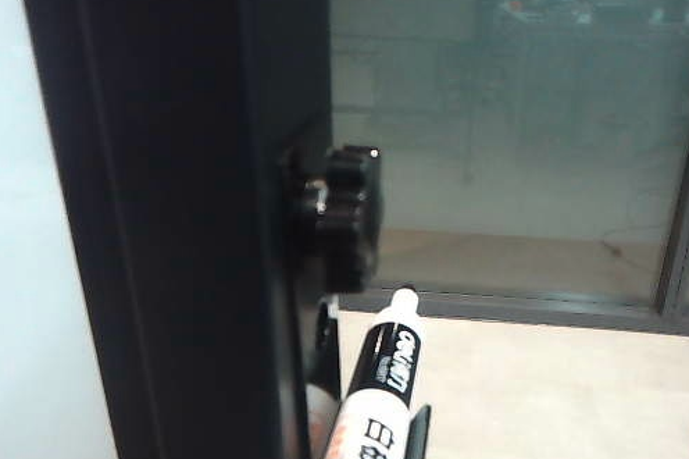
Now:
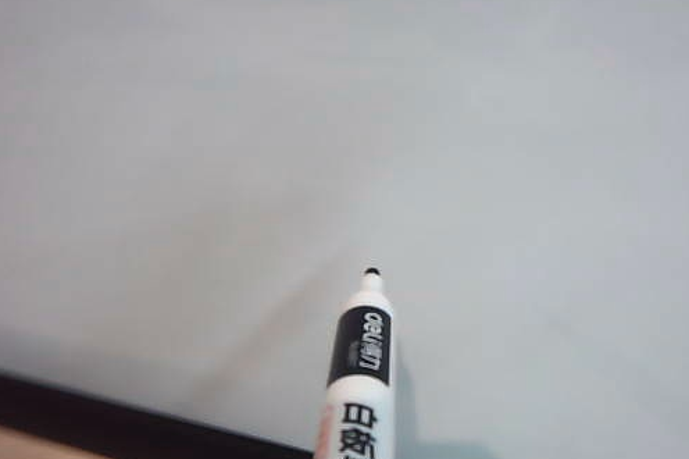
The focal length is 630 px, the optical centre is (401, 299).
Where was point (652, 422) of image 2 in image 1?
out of view
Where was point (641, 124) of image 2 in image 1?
out of view
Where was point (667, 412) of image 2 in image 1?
out of view
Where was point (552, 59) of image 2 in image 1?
out of view
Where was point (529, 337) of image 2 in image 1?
out of view
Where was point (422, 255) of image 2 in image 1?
out of view
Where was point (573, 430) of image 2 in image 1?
out of view
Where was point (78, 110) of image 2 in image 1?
out of view
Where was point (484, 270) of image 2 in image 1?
out of view
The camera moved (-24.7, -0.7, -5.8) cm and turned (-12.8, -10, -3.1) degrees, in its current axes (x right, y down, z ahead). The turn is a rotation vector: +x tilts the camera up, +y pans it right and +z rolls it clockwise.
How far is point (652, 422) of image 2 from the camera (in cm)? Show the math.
Same point in image 1: out of view, so can't triangulate
Depth: about 30.5 cm
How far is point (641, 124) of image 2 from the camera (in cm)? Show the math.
Same point in image 1: out of view, so can't triangulate
Depth: about 29.7 cm
